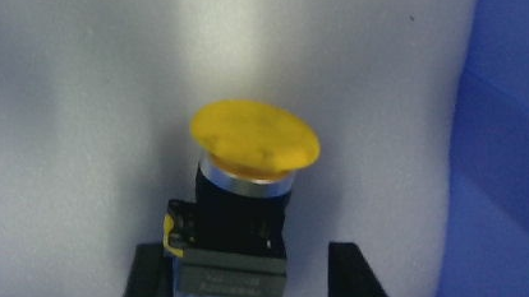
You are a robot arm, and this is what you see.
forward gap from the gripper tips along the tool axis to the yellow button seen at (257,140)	1.8 centimetres
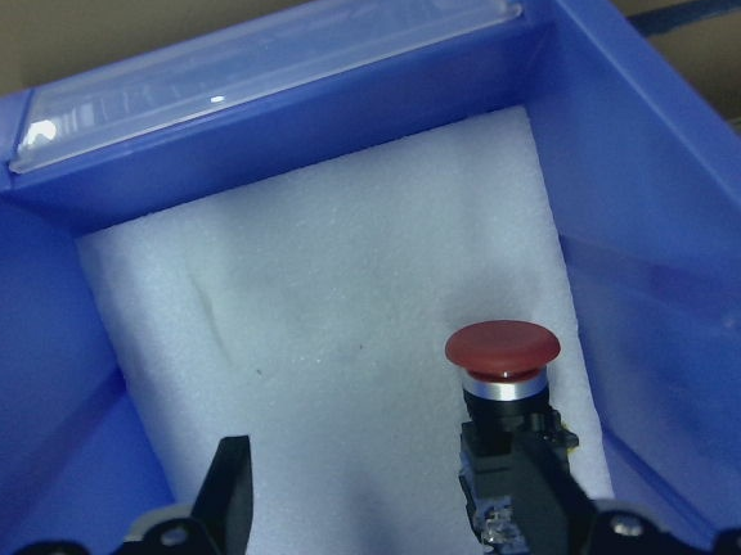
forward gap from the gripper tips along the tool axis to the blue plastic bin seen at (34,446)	1.0 centimetres
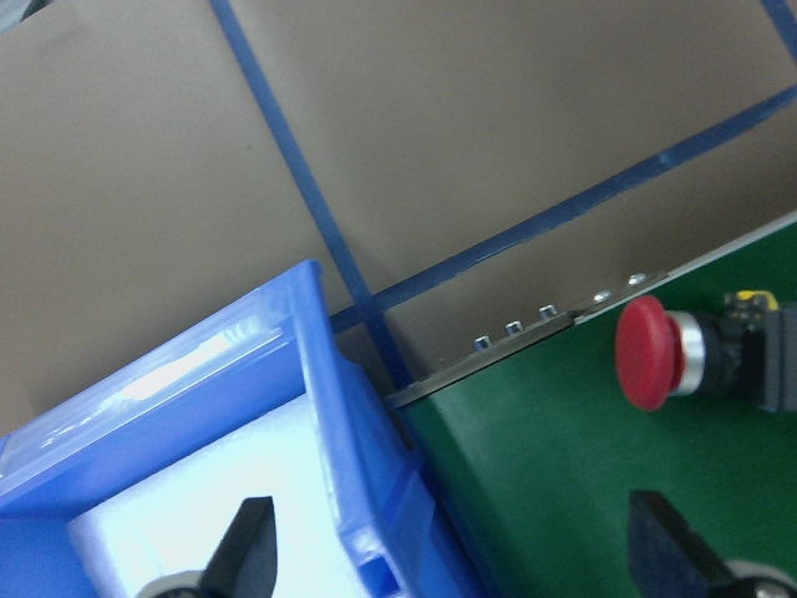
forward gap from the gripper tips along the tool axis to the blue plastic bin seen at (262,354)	8.6 centimetres
